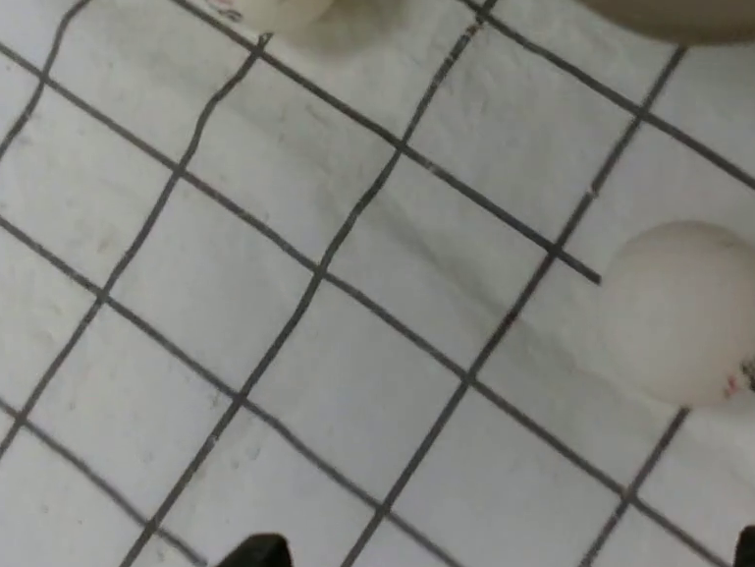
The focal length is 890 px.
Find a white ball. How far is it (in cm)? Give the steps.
Location: (689, 289)
Edges: (689, 222), (695, 403)
Size in pixels = sqrt((695 - 689)**2 + (403 - 222)**2) = 181 px
True size ~ 4.1 cm
Distance from the camera = focal length * true size / size in pixels = 890 * 4.1 / 181 = 20.2 cm
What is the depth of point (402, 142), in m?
0.23
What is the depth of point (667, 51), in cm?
22.0
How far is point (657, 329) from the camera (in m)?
0.20
